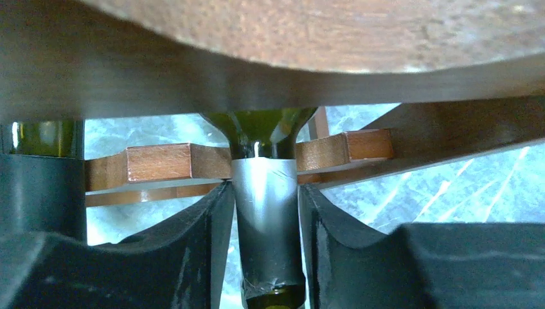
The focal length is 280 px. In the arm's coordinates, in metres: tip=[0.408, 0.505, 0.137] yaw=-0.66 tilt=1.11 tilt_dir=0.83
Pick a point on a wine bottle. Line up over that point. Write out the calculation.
Wine bottle: pixel (259, 131)
Where the gripper would land: (266, 188)
Error right in the picture ≈ -0.008 m
Error up in the picture ≈ 0.019 m
Picture right, in the arm's axes = (cos(yaw), sin(yaw)) = (cos(-0.66), sin(-0.66)) = (0.790, -0.613)
Picture up, in the arm's axes = (-sin(yaw), cos(yaw)) = (0.613, 0.790)
Move = error right × picture right + error up × picture up = -0.008 × (0.790, -0.613) + 0.019 × (0.613, 0.790) = (0.005, 0.020) m
Goal = tip + move = (0.408, 0.505) + (0.005, 0.020) = (0.413, 0.525) m
Length of the move = √(0.005² + 0.020²) = 0.021 m
Lined up already (within 0.02 m)? 0.021 ≥ 0.02, so no
